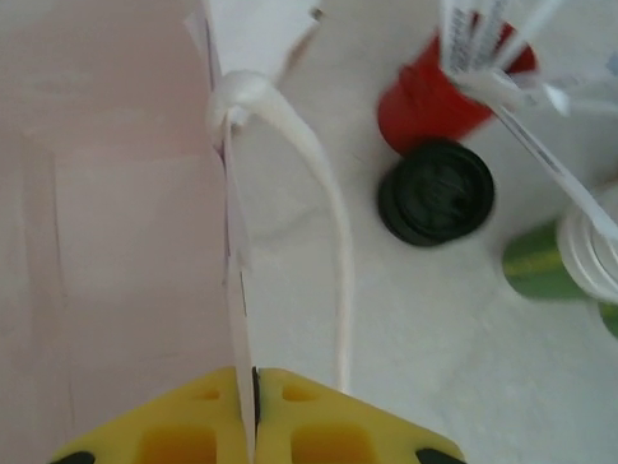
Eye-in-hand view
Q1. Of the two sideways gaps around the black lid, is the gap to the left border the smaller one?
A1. No.

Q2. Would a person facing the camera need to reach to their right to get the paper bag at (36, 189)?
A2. Yes.

